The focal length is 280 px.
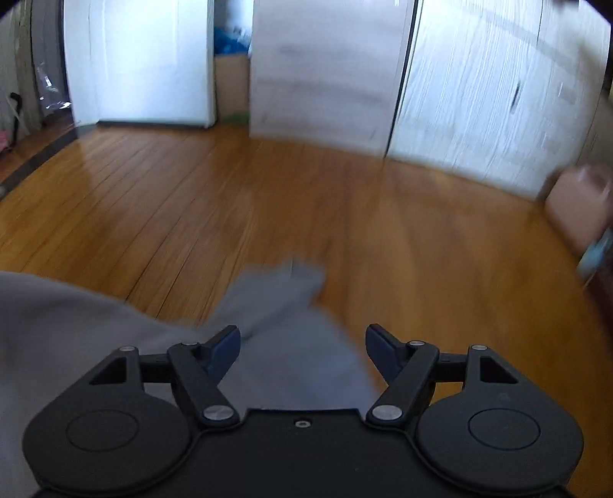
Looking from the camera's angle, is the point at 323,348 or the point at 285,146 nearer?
the point at 323,348

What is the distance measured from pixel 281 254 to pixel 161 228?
0.23 metres

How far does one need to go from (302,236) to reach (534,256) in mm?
592

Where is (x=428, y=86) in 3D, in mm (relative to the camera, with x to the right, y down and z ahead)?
(393, -545, 660)

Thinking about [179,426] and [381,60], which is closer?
[179,426]

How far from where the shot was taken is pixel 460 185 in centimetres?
72.6

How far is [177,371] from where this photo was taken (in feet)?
0.24

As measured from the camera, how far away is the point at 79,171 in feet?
2.11

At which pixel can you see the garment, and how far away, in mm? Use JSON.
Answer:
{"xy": [284, 330], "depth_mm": 340}

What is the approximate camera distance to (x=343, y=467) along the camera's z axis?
41 millimetres

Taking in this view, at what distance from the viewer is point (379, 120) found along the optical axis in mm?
771

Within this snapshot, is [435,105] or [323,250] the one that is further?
[435,105]

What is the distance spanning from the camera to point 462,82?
622 mm

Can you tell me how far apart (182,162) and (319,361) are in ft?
2.01

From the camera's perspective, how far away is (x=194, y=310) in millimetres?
370

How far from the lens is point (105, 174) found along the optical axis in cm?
62.3

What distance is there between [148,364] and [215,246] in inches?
15.65

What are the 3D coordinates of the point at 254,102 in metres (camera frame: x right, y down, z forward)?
(-0.140, -0.520, 0.785)

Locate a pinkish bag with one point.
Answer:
[579, 207]
